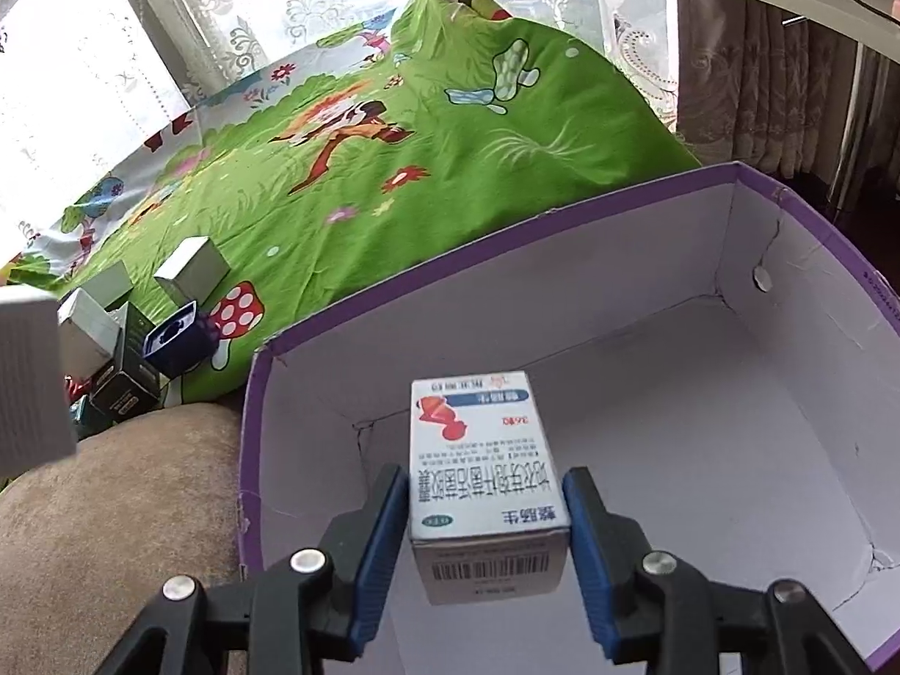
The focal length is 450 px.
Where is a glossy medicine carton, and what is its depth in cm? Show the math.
Position in the image: (484, 482)
Edge pixels: (410, 494), (558, 479)
Apparent size = √((558 − 410)² + (494 − 479)²) = 149 px
True size ≈ 3.7 cm
Distance = focal length × true size ÷ apparent size = 450 × 3.7 ÷ 149 = 11.2 cm
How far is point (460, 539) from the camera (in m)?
0.098
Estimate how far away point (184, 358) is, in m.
0.241
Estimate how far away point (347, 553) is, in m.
0.080
